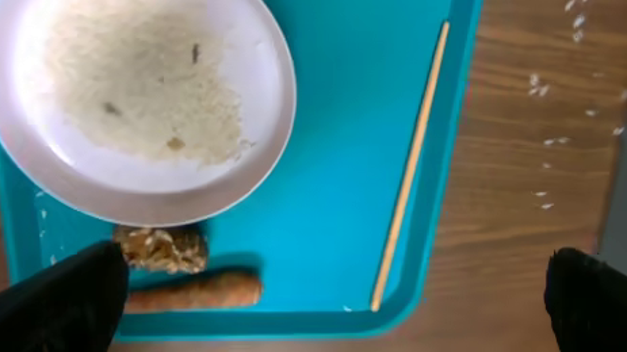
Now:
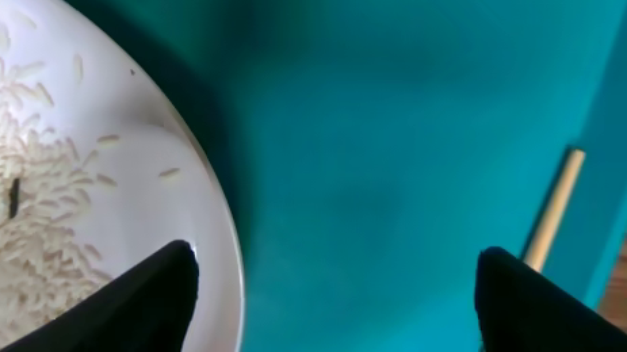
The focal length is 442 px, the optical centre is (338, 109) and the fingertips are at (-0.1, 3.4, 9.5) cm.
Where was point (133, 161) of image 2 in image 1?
[242, 37]
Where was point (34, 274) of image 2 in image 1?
[203, 88]
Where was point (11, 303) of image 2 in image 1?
[195, 101]
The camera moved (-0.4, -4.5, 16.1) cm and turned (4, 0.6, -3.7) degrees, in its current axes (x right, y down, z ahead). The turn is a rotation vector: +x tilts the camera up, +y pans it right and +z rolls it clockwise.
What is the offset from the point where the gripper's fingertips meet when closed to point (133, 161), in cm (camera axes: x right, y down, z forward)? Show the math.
In image 1: (242, 37)
Lens distortion: small
With the camera's turn undone = (242, 37) rotated by (-4, -0.6, 3.7) degrees = (242, 62)
Disparity in x = 242 - 133 = 109 px
Pixels from centre = 242 - 338 = -96 px
Depth = (focal length * move right - pixels from centre * move ahead) / disparity = (442 * (-0.4) - (-96) * 16.1) / 109 = (-176.8 - (-1545.6)) / 109 = 1368.8 / 109 = 12.6 cm
Right of the camera = (x - centre x) * depth / focal length = (133 - 338) * 12.6 / 442 = -5.8 cm
Down from the camera = (y - centre y) * depth / focal length = (161 - 109) * 12.6 / 442 = 1.5 cm
Offset = (right, down, depth) - fingertips = (-5.8, 1.5, 12.6) - (-0.1, 3.4, 9.5) = (-5.7, -1.9, 3.1) cm
Would the fingertips close on that exact spot? no
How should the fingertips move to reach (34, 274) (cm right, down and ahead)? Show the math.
In image 1: (203, 88)
Lens distortion: small
With the camera's turn undone = (203, 88) rotated by (-4, -0.6, 3.7) degrees = (199, 110)
Disparity in x = 199 - 34 = 165 px
Pixels from centre = 199 - 338 = -139 px
Depth = (focal length * move right - pixels from centre * move ahead) / disparity = (442 * (-0.4) - (-139) * 16.1) / 165 = (-176.8 - (-2237.9)) / 165 = 2061.1 / 165 = 12.5 cm
Right of the camera = (x - centre x) * depth / focal length = (34 - 338) * 12.5 / 442 = -8.6 cm
Down from the camera = (y - centre y) * depth / focal length = (274 - 109) * 12.5 / 442 = 4.7 cm
Offset = (right, down, depth) - fingertips = (-8.6, 4.7, 12.5) - (-0.1, 3.4, 9.5) = (-8.5, 1.3, 3.0) cm
Would the fingertips close on that exact spot? no
